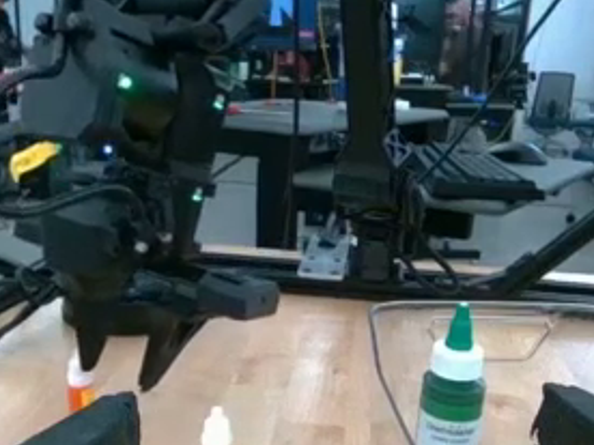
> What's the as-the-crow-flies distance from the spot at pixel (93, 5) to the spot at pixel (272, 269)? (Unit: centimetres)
46 cm.
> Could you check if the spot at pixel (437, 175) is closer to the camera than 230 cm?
Yep.
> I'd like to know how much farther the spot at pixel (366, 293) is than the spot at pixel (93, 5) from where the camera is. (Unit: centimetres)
38 cm.
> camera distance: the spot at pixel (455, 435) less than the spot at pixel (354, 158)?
Yep.
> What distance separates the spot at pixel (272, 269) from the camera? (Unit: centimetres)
81 cm.
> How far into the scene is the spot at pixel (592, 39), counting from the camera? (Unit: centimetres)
449 cm.
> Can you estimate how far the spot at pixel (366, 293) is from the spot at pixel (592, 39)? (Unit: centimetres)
429 cm.
